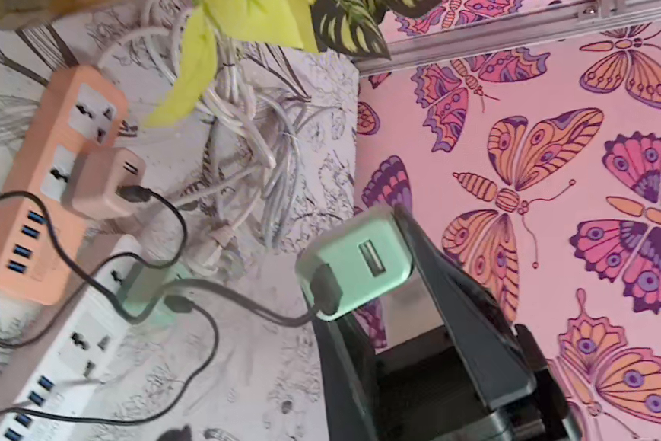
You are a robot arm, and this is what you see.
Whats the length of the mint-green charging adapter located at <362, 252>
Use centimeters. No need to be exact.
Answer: about 4 centimetres
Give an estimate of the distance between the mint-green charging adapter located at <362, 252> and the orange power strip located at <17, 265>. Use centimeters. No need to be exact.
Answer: about 25 centimetres
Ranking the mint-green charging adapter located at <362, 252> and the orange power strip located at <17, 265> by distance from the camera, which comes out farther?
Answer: the orange power strip
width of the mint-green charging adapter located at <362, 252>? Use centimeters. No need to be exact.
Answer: about 3 centimetres
